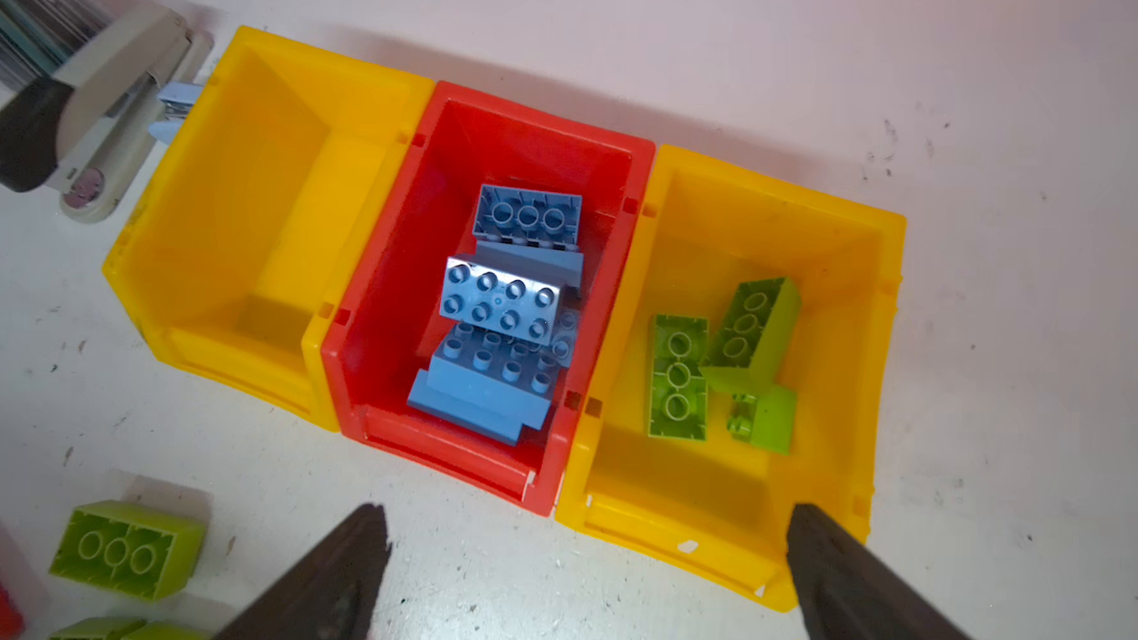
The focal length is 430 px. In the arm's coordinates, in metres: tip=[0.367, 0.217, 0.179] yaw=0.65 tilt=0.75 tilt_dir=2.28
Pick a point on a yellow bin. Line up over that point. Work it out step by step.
Yellow bin: at (838, 311)
Where the gripper would land: (591, 471)
Gap right in the image: about 0.125 m
Gap up in the image: about 0.067 m
Image right, in the arm's axes = (cos(yaw), sin(yaw)) = (cos(0.65), sin(0.65)) = (0.796, 0.605)
Image up, in the arm's axes = (-sin(yaw), cos(yaw)) = (-0.605, 0.796)
Move = gap right * image right + gap up * image up = 0.125 * (0.796, 0.605) + 0.067 * (-0.605, 0.796) = (0.059, 0.129) m
Goal = tip + move = (0.367, 0.217) + (0.059, 0.129) = (0.426, 0.346) m
Distance to move = sqrt(0.059^2 + 0.129^2) = 0.142 m
Lined up before moving (within 0.02 m)? 0.142 >= 0.02, so no
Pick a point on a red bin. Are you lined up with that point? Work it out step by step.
Red bin: at (389, 272)
Where the gripper would land: (591, 471)
Gap right in the image: about -0.099 m
Gap up in the image: about 0.086 m
Image right, in the arm's axes = (cos(yaw), sin(yaw)) = (cos(0.65), sin(0.65)) = (0.796, 0.605)
Image up, in the arm's axes = (-sin(yaw), cos(yaw)) = (-0.605, 0.796)
Move = gap right * image right + gap up * image up = -0.099 * (0.796, 0.605) + 0.086 * (-0.605, 0.796) = (-0.131, 0.009) m
Goal = tip + move = (0.367, 0.217) + (-0.131, 0.009) = (0.236, 0.226) m
Distance to move = sqrt((-0.131)^2 + 0.009^2) = 0.131 m
Lined up (within 0.02 m)? 0.131 >= 0.02, so no
